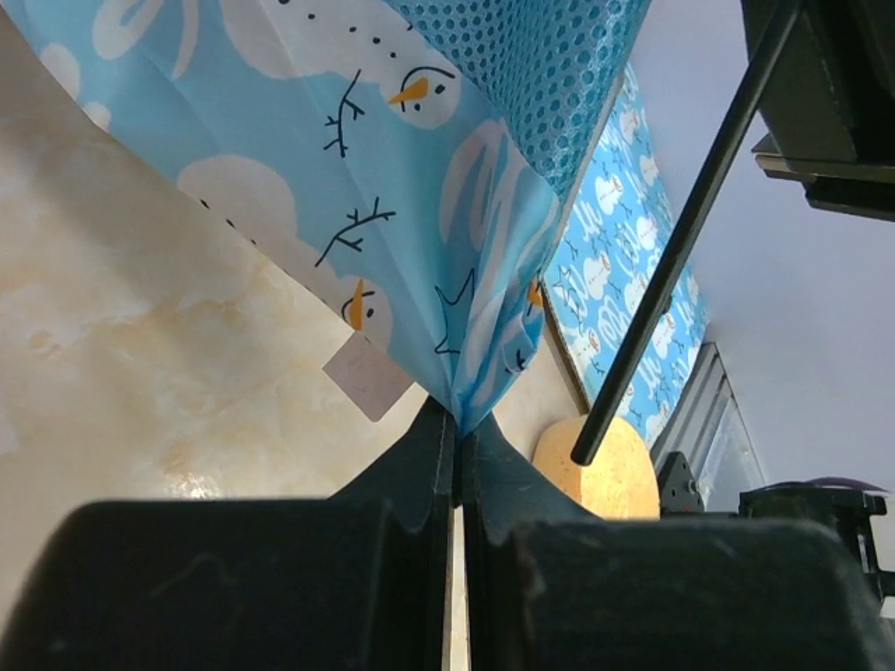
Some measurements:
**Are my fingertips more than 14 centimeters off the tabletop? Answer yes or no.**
no

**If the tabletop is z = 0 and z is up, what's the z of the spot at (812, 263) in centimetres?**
12

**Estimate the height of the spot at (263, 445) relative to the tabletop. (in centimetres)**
0

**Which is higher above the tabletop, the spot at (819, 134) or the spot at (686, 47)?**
spot at (819, 134)

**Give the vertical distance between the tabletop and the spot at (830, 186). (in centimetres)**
20

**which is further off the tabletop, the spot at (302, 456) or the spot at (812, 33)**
spot at (812, 33)

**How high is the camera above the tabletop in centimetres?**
21

